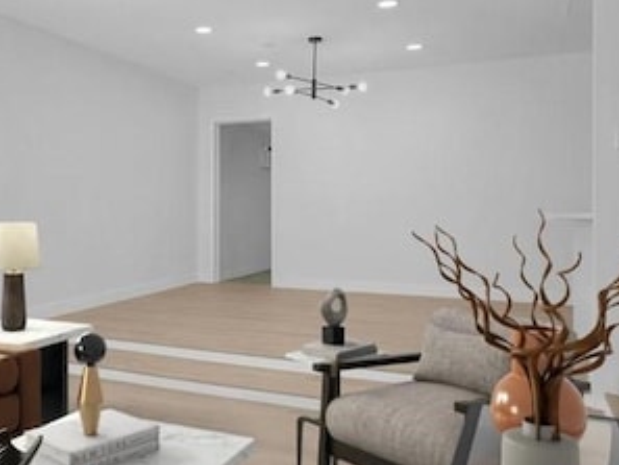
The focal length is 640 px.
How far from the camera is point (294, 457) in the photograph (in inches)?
118

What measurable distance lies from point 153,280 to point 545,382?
6.88 m

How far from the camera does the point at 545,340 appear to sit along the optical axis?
3.91 ft

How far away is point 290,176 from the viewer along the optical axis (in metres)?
8.39

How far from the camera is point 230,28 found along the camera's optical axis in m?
5.76

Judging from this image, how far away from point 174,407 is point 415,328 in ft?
9.31

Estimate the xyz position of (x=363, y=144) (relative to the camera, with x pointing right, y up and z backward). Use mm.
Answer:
(619, 1090, -8096)

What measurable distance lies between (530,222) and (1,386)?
630cm

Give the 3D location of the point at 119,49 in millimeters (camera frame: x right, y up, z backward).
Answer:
(-2003, 1936, -6445)

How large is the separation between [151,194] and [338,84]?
273 centimetres

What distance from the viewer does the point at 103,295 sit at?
664 cm

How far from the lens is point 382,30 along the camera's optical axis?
19.9ft

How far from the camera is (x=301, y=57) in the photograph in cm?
698

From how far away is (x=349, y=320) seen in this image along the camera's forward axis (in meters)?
6.07

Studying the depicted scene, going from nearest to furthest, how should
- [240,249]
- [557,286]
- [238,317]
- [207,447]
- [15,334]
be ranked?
1. [207,447]
2. [15,334]
3. [238,317]
4. [557,286]
5. [240,249]

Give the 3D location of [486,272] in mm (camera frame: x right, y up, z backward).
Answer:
(1991, -447, -7944)

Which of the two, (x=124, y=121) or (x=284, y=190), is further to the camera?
(x=284, y=190)

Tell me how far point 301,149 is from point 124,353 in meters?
4.39

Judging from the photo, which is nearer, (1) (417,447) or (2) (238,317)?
(1) (417,447)

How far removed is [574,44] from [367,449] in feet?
18.9

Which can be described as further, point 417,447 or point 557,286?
point 557,286

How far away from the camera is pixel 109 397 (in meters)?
3.68

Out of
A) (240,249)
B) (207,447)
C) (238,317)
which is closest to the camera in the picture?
(207,447)
